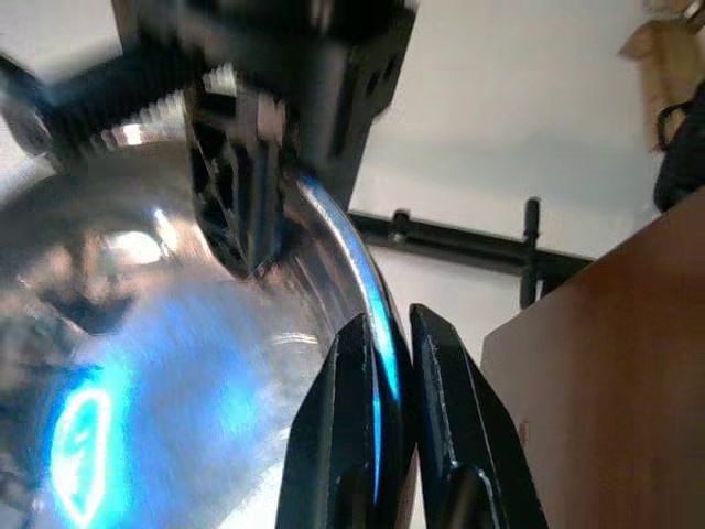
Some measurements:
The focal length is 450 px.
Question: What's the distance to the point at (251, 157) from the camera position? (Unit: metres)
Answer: around 0.11 m

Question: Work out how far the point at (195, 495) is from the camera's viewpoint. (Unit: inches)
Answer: around 5 in

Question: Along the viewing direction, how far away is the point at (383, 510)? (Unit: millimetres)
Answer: around 72 mm

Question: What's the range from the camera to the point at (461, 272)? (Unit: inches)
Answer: around 32 in

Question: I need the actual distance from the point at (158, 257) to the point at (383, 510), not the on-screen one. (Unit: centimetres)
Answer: around 12 cm

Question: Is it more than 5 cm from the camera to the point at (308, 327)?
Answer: yes

